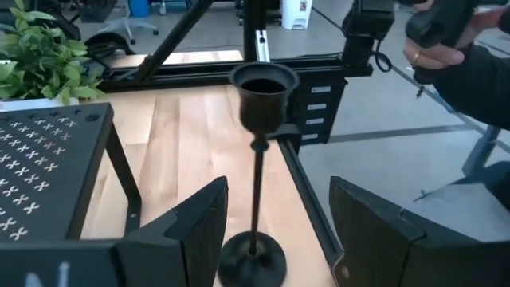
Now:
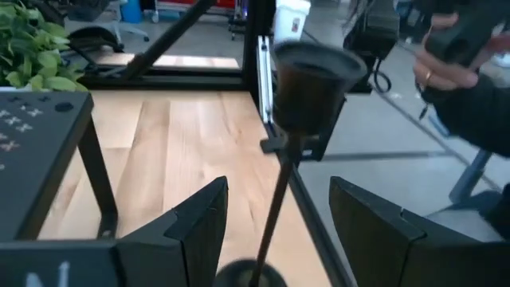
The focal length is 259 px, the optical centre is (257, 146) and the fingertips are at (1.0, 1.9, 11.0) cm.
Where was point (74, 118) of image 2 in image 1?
[100, 125]
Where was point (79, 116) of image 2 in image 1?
[104, 123]
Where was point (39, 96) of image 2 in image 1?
[72, 109]
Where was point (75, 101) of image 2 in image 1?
[99, 111]
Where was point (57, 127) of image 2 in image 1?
[88, 134]
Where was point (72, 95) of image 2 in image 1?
[96, 106]
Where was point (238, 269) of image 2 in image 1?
[240, 240]
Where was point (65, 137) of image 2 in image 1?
[95, 143]
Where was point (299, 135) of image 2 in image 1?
[263, 134]
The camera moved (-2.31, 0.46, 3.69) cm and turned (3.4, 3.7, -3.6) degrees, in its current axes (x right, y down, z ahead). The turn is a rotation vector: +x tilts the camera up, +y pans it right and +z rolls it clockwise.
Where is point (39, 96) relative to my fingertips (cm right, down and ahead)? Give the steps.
Match in image 1: (72, 109)
Lens distortion: small
Without the rotation = (72, 109) rotated by (-3.4, -3.7, 3.6) degrees = (50, 111)
Parallax in y = 111 − 96 = 15 px
Pixels from centre = 111 − 146 = -35 px
Depth = (focal length × move down − pixels from centre × move ahead) ÷ parallax = (259 × 0.46 − (-35) × 3.69) ÷ 15 = (119.14 − (-129.15)) ÷ 15 = 248.29 ÷ 15 = 16.6 cm
Right of the camera ≈ -14.2 cm
Down from the camera ≈ -3.2 cm
Offset = (right, down, depth) − fingertips = (-14.2, -3.2, 16.6) − (1.0, 1.9, 11.0) = (-15.2, -5.1, 5.6) cm
Would closing now pinch that exact spot? no
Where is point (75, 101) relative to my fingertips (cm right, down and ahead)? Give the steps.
Match in image 1: (99, 111)
Lens distortion: small
Without the rotation = (99, 111) rotated by (-3.4, -3.7, 3.6) degrees = (79, 115)
Parallax in y = 115 − 101 = 14 px
Pixels from centre = 115 − 146 = -31 px
Depth = (focal length × move down − pixels from centre × move ahead) ÷ parallax = (259 × 0.46 − (-31) × 3.69) ÷ 14 = (119.14 − (-114.39)) ÷ 14 = 233.53 ÷ 14 = 16.7 cm
Right of the camera = (x − centre x) × depth ÷ focal length = (75 − 257) × 16.7 ÷ 259 = -11.7 cm
Down from the camera = (y − centre y) × depth ÷ focal length = (101 − 146) × 16.7 ÷ 259 = -2.9 cm
Offset = (right, down, depth) − fingertips = (-11.7, -2.9, 16.7) − (1.0, 1.9, 11.0) = (-12.7, -4.8, 5.7) cm
Would closing now pinch that exact spot? no
